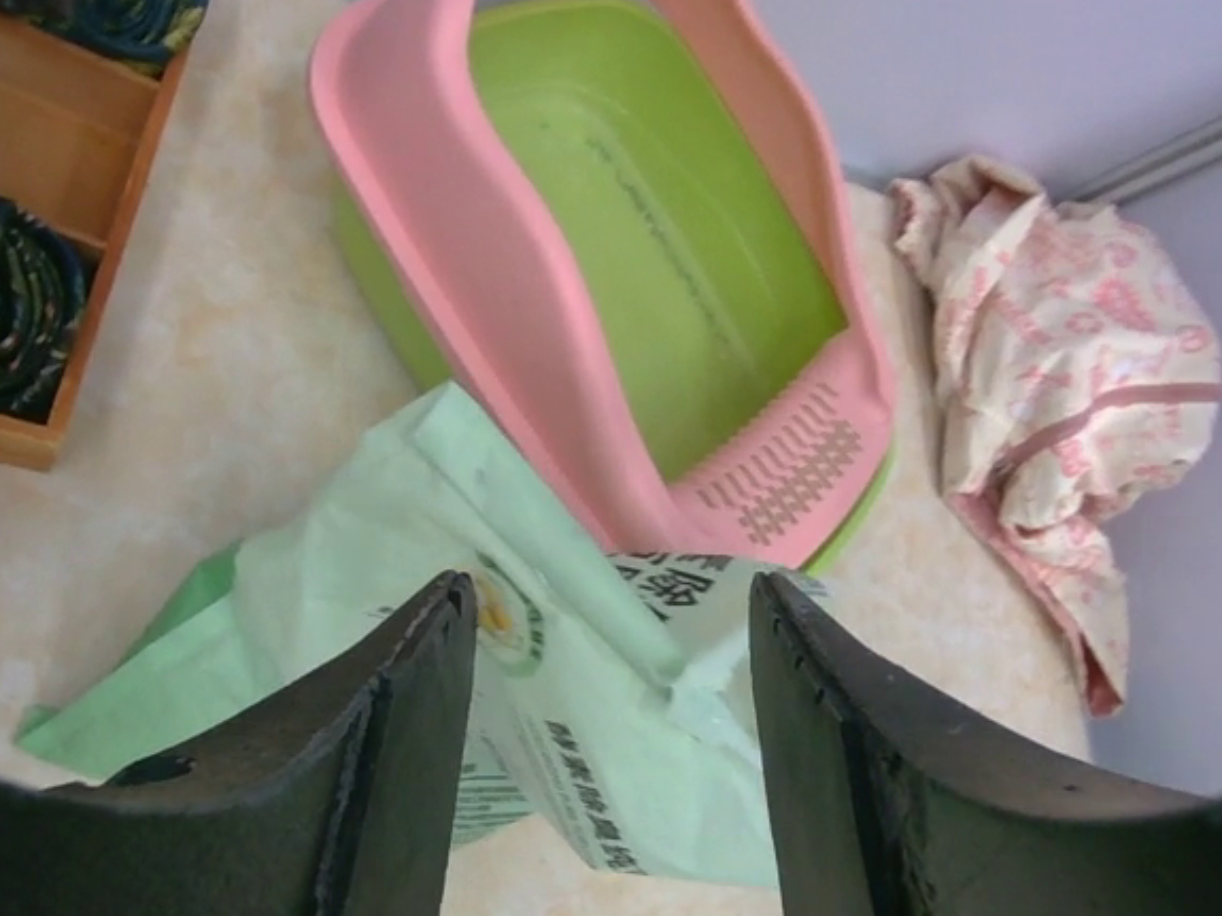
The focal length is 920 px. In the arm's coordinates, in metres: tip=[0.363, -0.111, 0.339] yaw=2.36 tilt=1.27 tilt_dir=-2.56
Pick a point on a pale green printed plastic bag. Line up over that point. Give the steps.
Pale green printed plastic bag: at (613, 744)
Where the gripper would land: (212, 722)
Error right in the image ≈ 0.088 m
Error up in the image ≈ -0.014 m
Image right, in the arm's axes = (cos(yaw), sin(yaw)) = (cos(2.36), sin(2.36)) = (-0.710, 0.704)
Image up, in the arm's axes = (-sin(yaw), cos(yaw)) = (-0.704, -0.710)
Move = error right × image right + error up × image up = 0.088 × (-0.710, 0.704) + (-0.014) × (-0.704, -0.710) = (-0.053, 0.072) m
New position = tip + move = (0.363, -0.111) + (-0.053, 0.072) = (0.310, -0.039) m
Distance to move = √((-0.053)² + 0.072²) = 0.089 m
Lined up to begin with (within 0.02 m)? 0.089 ≥ 0.02, so no
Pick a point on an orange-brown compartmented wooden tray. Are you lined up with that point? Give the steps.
Orange-brown compartmented wooden tray: at (18, 115)
Where the gripper would land: (212, 722)
Error right in the image ≈ -0.123 m
Error up in the image ≈ 0.261 m
Image right, in the arm's axes = (cos(yaw), sin(yaw)) = (cos(2.36), sin(2.36)) = (-0.710, 0.704)
Image up, in the arm's axes = (-sin(yaw), cos(yaw)) = (-0.704, -0.710)
Move = error right × image right + error up × image up = -0.123 × (-0.710, 0.704) + 0.261 × (-0.704, -0.710) = (-0.096, -0.272) m
New position = tip + move = (0.363, -0.111) + (-0.096, -0.272) = (0.267, -0.383) m
Distance to move = √((-0.096)² + (-0.272)²) = 0.288 m
Lined up (within 0.02 m)? 0.288 ≥ 0.02, so no
